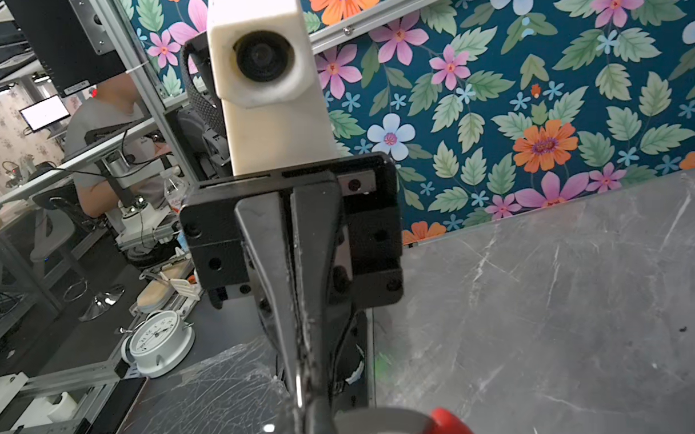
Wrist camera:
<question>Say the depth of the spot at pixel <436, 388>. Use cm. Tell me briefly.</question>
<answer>Maybe 51.2 centimeters.</answer>
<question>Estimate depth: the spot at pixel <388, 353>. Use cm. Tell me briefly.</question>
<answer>Somewhere near 57.8 centimeters.</answer>
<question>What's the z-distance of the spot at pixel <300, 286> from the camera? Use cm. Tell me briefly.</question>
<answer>About 13.2 centimeters from the camera.</answer>
